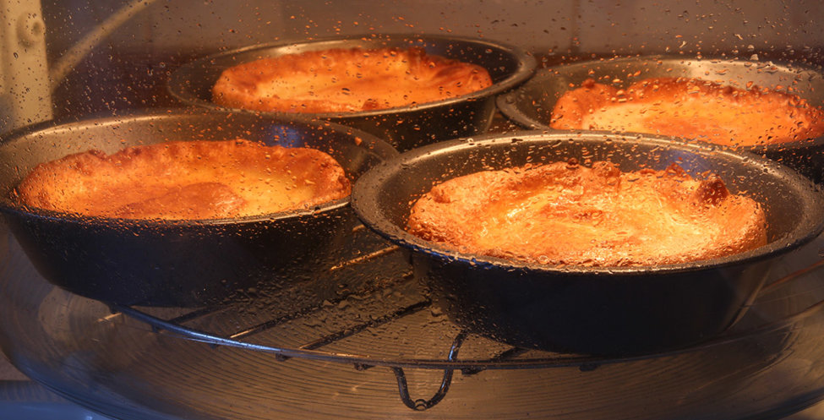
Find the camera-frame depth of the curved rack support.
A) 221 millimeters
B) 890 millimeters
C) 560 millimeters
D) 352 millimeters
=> D) 352 millimeters
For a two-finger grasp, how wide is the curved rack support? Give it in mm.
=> 15 millimeters.
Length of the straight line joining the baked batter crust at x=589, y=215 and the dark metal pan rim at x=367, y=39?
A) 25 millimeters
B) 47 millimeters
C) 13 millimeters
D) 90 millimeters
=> D) 90 millimeters
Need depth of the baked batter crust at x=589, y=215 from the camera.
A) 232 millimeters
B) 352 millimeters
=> B) 352 millimeters
